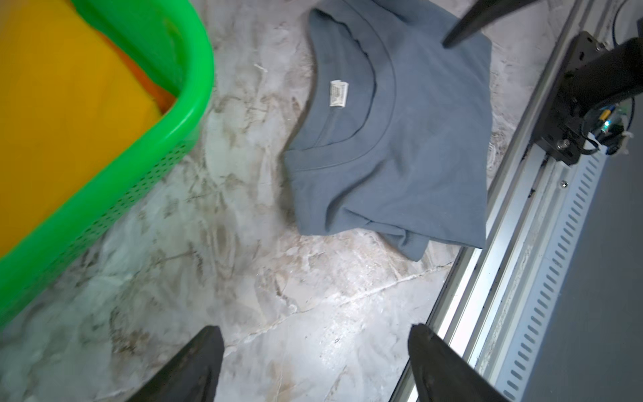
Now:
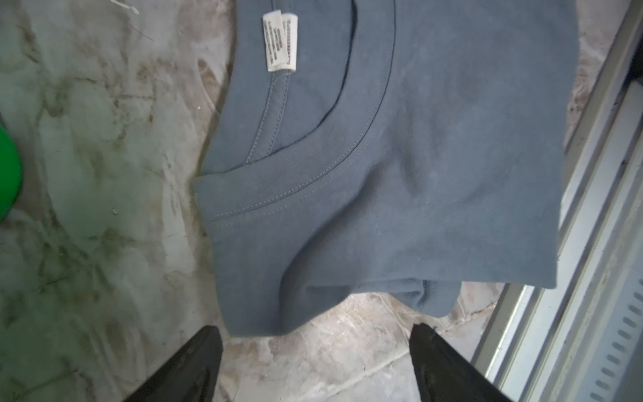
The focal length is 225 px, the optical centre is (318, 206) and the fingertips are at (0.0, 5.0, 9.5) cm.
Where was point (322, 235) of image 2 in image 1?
[350, 188]
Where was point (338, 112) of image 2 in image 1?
[363, 131]
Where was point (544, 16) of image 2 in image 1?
[474, 101]
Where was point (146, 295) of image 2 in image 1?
[243, 214]
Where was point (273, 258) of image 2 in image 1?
[324, 194]
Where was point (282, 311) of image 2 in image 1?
[327, 222]
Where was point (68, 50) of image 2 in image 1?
[230, 83]
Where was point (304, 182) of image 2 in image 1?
[343, 161]
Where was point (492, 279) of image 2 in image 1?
[446, 236]
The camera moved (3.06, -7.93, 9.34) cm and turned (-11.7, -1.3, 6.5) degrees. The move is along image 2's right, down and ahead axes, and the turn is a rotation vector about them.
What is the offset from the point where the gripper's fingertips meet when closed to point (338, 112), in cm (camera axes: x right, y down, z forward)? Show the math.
Same point in image 1: (363, 131)
Lens distortion: small, but non-square pixels can throw off triangulation
Estimated depth: about 13.1 cm
Right of the camera: about 1.2 cm
Down from the camera: about -5.1 cm
From the fingertips = (right, down, depth) - fingertips = (1.2, -5.1, 13.1) - (0.0, 5.0, 9.5) = (1.2, -10.1, 3.6) cm
Between the fingers? no
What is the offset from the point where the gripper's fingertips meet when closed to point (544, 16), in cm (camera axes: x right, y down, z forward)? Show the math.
Same point in image 1: (474, 101)
Lens distortion: small
Corrected for the turn = (474, 101) rotated by (11.7, 1.3, -6.5) degrees = (487, 14)
Shift in x = 487 - 544 = -57 px
Pixels from centre = 487 - 318 = 169 px
Depth = (focal length * move right - pixels from centre * move ahead) / shift = (225 * 3.06 - 169 * 9.34) / (-57) = (688.5 - 1578.46) / (-57) = -889.96 / (-57) = 15.6 cm
Right of the camera: about 15.7 cm
Down from the camera: about -12.4 cm
From the fingertips = (right, down, depth) - fingertips = (15.7, -12.4, 15.6) - (0.0, 5.0, 9.5) = (15.7, -17.4, 6.1) cm
Between the fingers? no
